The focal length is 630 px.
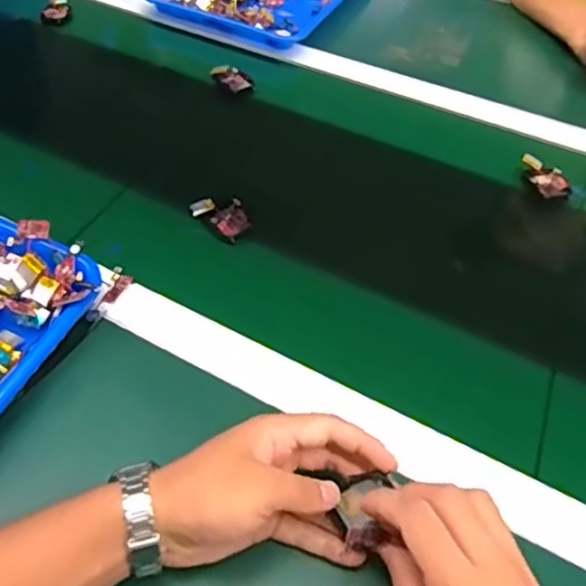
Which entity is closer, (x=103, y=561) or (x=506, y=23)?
(x=103, y=561)

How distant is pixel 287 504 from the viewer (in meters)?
0.382

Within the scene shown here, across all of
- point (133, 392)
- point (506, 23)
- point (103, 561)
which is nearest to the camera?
point (103, 561)

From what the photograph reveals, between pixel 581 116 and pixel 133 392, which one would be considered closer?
pixel 133 392

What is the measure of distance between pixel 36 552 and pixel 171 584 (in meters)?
0.088

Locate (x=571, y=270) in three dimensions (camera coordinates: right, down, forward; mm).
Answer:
(512, -52, 1242)

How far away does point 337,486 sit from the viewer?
0.408 meters

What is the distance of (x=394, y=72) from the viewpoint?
2.454 feet

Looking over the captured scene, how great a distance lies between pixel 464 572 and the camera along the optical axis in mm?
327

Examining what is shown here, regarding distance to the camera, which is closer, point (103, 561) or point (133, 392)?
point (103, 561)

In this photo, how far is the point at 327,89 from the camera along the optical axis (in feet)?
2.467

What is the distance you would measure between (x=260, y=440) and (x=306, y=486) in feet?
0.117

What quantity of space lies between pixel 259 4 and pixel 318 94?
19.3 cm

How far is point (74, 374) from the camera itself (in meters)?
0.491

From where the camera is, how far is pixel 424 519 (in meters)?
0.349

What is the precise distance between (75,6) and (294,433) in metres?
0.687

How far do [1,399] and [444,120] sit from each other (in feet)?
1.780

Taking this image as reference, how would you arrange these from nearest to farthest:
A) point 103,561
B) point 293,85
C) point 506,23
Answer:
point 103,561 → point 293,85 → point 506,23

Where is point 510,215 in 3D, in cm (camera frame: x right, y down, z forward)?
(41.1, -15.6, 124.5)

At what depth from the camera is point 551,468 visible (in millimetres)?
506

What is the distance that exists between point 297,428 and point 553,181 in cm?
41.1

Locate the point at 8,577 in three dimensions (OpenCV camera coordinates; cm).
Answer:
(-14.7, 14.3, 34.3)

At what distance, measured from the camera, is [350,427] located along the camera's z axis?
40.7 centimetres
